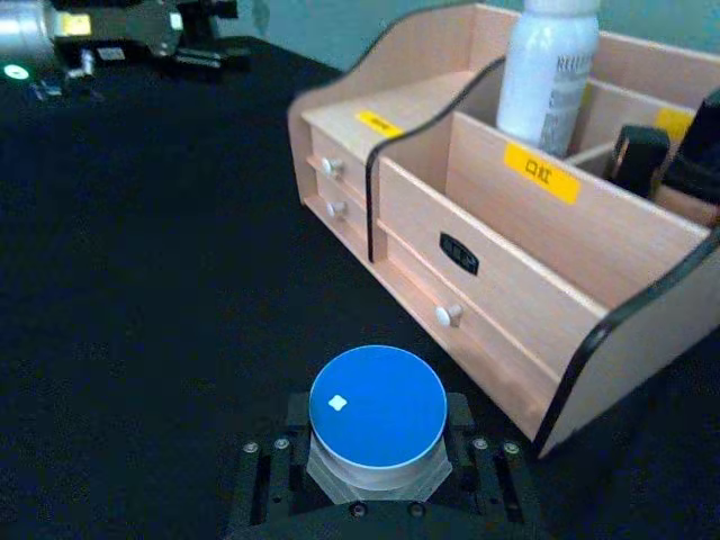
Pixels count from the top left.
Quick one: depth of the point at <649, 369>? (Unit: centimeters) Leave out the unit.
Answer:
23.3
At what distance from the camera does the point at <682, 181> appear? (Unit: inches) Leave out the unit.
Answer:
7.7
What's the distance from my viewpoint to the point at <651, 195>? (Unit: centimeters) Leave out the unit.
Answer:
21.3
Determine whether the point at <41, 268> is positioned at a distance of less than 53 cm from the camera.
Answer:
Yep.
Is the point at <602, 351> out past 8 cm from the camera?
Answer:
Yep.
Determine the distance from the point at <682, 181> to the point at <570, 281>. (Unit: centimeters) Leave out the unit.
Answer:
7.4
